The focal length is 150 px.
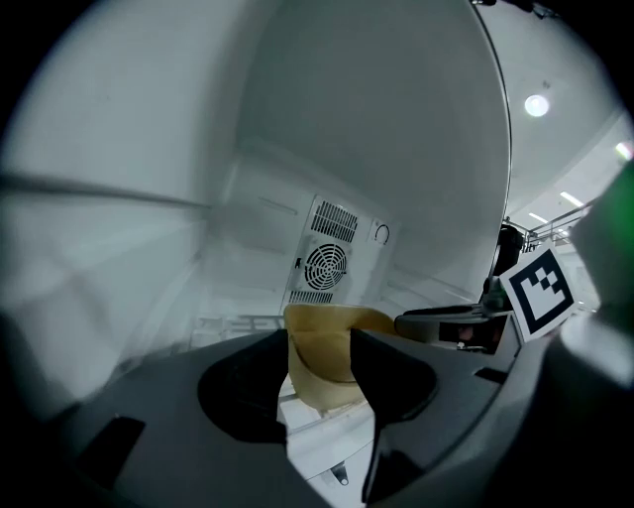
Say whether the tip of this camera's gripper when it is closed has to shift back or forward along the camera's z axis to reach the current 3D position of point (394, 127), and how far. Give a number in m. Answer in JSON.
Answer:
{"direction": "back", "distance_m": 0.027}

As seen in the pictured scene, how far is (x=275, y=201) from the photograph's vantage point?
183mm

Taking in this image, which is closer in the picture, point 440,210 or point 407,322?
point 407,322

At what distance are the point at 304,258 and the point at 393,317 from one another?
242 millimetres

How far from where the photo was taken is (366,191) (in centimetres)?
22.2

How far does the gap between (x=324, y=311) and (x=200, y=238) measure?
136 mm

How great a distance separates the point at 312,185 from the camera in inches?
7.92

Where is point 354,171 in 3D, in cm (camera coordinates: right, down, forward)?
(4.2, -10.9, 17.3)

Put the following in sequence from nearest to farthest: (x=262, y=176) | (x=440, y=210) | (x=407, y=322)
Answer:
1. (x=407, y=322)
2. (x=262, y=176)
3. (x=440, y=210)

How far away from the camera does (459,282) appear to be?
21.1cm

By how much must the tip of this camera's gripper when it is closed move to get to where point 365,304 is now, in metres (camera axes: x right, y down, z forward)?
(0.098, 0.061, 0.233)

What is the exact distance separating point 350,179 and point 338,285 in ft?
0.600

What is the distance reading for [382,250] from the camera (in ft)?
1.055

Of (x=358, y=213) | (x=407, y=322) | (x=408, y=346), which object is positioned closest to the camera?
(x=408, y=346)

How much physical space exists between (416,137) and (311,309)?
17.4 centimetres

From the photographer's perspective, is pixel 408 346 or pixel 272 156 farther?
pixel 272 156

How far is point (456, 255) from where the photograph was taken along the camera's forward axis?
22.1 centimetres

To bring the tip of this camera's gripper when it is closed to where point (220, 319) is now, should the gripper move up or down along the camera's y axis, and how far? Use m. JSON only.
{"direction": "down", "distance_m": 0.037}

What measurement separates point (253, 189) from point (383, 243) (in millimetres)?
275

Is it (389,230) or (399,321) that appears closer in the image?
(399,321)

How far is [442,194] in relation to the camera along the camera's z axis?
0.475 ft

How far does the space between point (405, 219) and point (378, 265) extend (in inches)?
4.57

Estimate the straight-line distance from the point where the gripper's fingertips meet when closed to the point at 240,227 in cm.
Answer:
15.2

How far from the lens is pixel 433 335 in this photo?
13.0 cm

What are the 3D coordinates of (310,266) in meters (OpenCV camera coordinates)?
(-0.016, 0.015, 0.228)

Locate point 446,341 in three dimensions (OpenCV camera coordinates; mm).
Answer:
(133, 91, 118)

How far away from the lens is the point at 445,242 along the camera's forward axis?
23.8 cm
